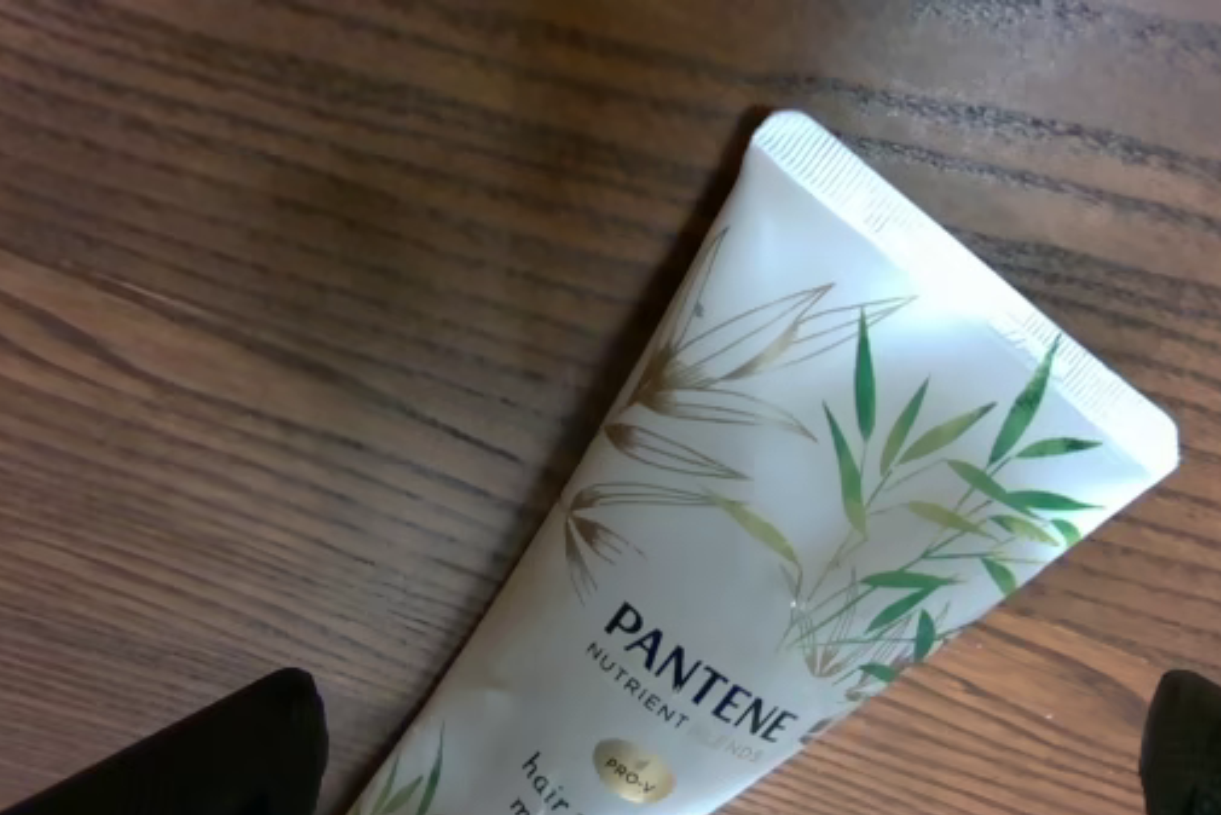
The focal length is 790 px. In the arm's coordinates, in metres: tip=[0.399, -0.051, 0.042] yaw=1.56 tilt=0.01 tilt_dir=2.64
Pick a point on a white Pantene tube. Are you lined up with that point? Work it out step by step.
White Pantene tube: at (869, 446)
Spot straight below the gripper: (710, 636)
Offset right in the image: about 0.022 m
Offset up in the image: about 0.023 m
Image right, in the arm's axes = (cos(yaw), sin(yaw)) = (cos(1.56), sin(1.56)) = (0.011, 1.000)
Image up, in the arm's axes = (-sin(yaw), cos(yaw)) = (-1.000, 0.011)
Move = offset right * image right + offset up * image up = 0.022 * (0.011, 1.000) + 0.023 * (-1.000, 0.011) = (-0.023, 0.022) m
Goal = tip + move = (0.399, -0.051) + (-0.023, 0.022) = (0.376, -0.029) m
Distance to move = sqrt((-0.023)^2 + 0.022^2) = 0.032 m
Lined up (within 0.02 m)? 0.032 >= 0.02, so no
